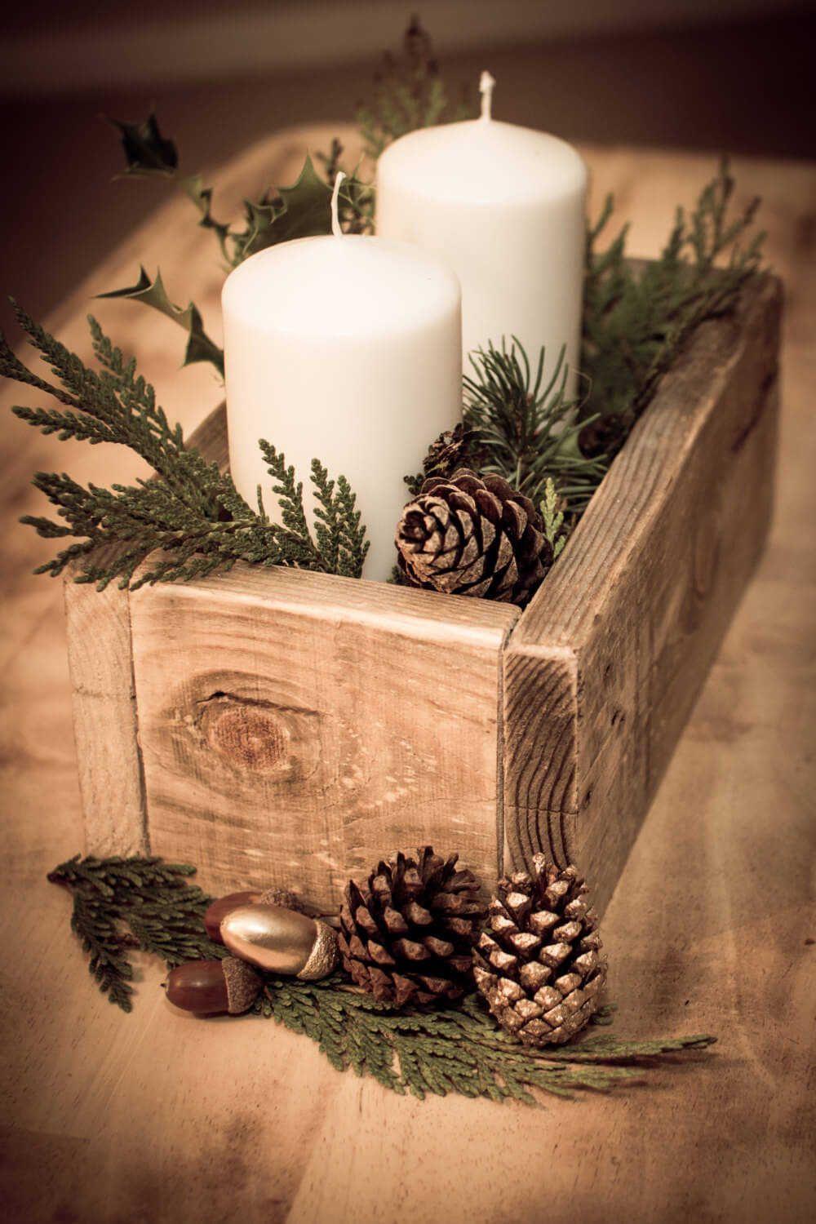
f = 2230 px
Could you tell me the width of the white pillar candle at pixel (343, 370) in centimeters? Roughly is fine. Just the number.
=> 7
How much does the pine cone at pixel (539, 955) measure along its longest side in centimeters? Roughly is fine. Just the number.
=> 5
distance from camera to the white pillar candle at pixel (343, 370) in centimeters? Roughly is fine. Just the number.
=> 65
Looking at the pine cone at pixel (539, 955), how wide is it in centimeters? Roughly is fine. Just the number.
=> 4
